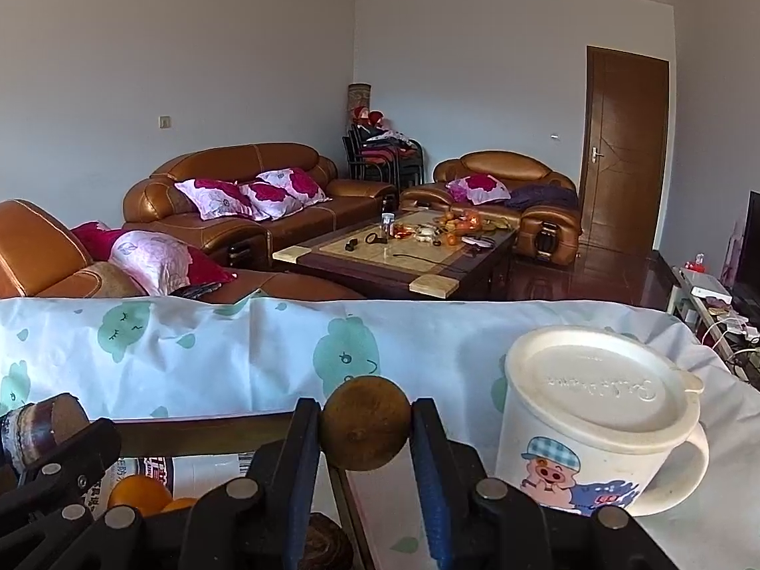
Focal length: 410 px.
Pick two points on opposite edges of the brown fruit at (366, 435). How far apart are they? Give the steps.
Physical size ≈ 2.8 cm
Edge pixels: (366, 375), (366, 471)
Size in pixels = 471 − 375 = 96 px
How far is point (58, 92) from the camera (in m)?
1.68
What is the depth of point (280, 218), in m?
2.54
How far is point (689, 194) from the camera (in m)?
2.60
